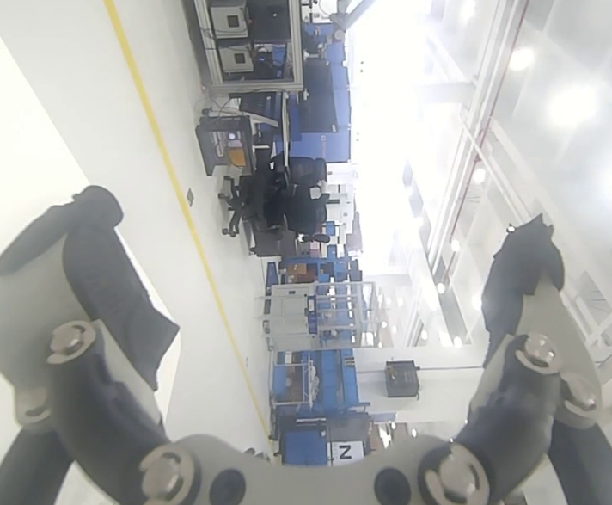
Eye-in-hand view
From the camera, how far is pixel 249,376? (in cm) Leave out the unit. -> 496.9
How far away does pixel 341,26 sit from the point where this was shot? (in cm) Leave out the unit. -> 340.8
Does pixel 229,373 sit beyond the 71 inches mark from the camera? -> yes
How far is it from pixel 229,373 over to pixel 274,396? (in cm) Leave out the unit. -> 220.5
